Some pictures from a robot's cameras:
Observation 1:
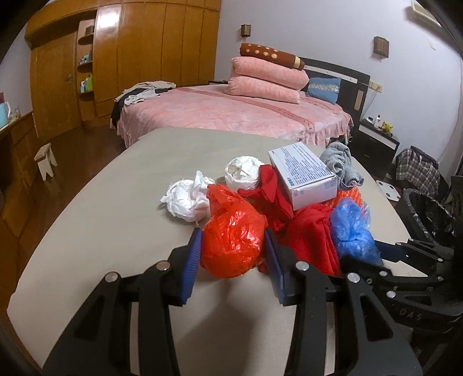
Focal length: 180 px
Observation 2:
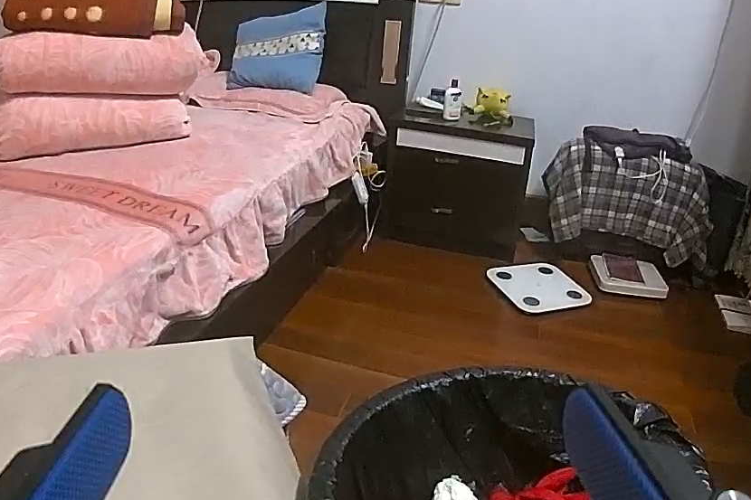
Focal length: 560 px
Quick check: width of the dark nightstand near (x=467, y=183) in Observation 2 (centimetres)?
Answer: 49.4 cm
